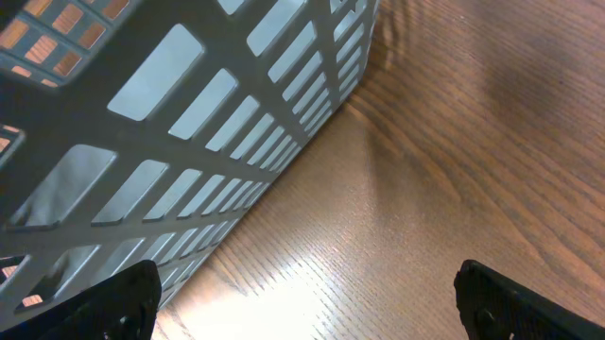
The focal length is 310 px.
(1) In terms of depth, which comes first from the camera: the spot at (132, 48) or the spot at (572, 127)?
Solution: the spot at (132, 48)
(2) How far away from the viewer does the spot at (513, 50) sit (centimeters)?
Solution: 25.9 centimeters
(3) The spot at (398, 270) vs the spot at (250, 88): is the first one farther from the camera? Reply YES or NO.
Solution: YES
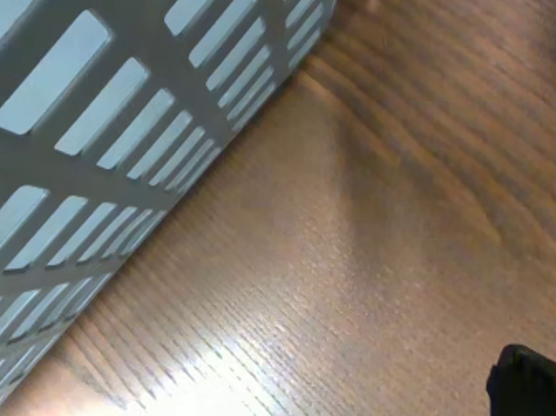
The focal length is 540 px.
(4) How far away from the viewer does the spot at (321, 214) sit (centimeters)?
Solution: 27.2 centimeters
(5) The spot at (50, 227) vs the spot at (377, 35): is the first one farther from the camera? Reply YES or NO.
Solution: NO
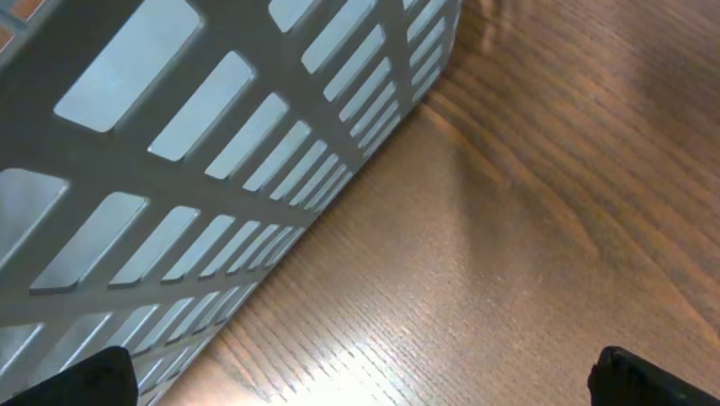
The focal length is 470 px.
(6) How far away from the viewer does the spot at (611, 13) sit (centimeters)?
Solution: 26.9 centimeters
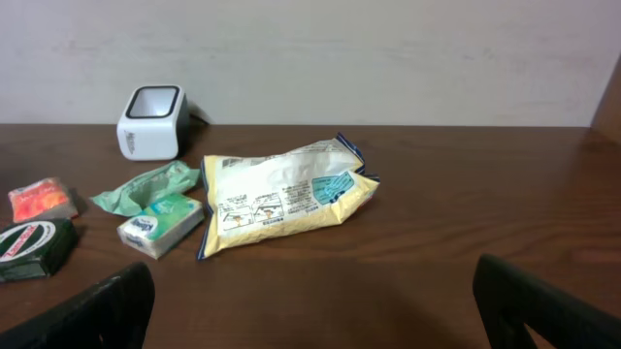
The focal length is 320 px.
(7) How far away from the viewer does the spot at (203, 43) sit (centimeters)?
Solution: 53.1 centimeters
